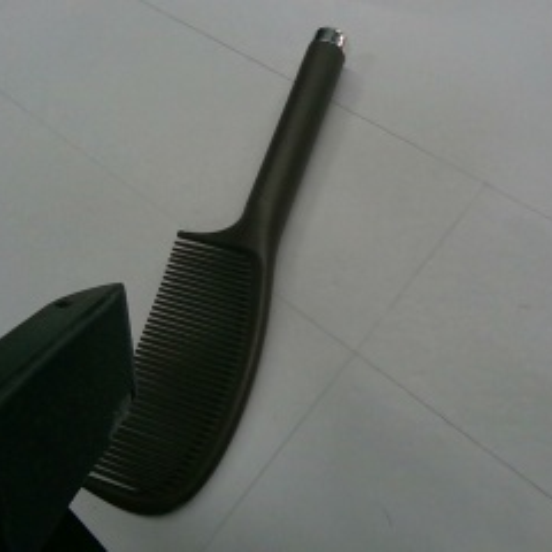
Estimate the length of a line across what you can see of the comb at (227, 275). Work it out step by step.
Physical size ≈ 21.7 cm
Opposite edges: (140, 513), (318, 29)
Size in pixels = sqrt((318 - 140)^2 + (513 - 29)^2) = 516 px
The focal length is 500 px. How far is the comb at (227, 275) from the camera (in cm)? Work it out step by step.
Depth = focal length * physical size / size in pixels = 500 * 21.7 / 516 = 21.0 cm
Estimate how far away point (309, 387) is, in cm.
19.0
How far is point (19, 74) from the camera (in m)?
0.276
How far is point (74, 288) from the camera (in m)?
0.218
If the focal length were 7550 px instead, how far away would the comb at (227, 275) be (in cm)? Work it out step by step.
Depth = focal length * physical size / size in pixels = 7550 * 21.7 / 516 = 317.5 cm
